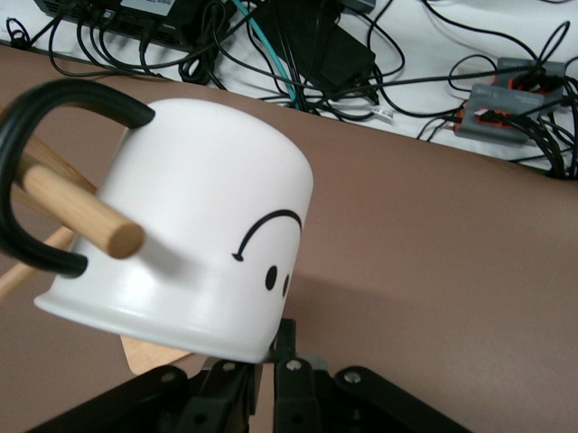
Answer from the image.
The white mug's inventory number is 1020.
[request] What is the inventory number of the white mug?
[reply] The white mug's inventory number is 1020.
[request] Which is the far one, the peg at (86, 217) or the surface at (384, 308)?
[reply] The surface at (384, 308) is deeper.
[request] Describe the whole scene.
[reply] A white mug with a black handle and a simple face drawn on it is tilted upside down, with wooden pegs beside it and one passing through its handle. Black gripper fingers reach in from the bottom of the view over a brown surface. Along the top, a tangle of mostly black cables and some electronic boxes lies on a white surface.
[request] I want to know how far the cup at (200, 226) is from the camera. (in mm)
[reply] Maybe 111 mm.
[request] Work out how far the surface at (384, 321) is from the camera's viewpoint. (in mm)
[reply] Close to 395 mm.
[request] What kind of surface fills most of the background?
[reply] A plain brown surface
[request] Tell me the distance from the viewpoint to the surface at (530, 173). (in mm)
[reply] About 457 mm.
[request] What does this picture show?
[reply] It shows an upturned white mug hanging by its black handle on a wooden peg, with a black gripper at its rim and a mess of cables behind.
